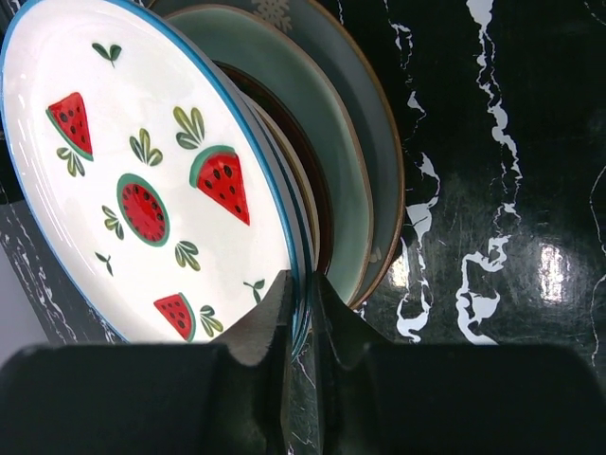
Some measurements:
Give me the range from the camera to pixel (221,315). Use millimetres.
202 mm
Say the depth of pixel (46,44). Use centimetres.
17 cm
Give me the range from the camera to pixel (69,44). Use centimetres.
16 cm
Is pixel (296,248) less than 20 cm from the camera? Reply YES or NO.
YES
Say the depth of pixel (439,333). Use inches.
9 in
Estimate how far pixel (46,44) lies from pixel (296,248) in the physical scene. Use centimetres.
15 cm
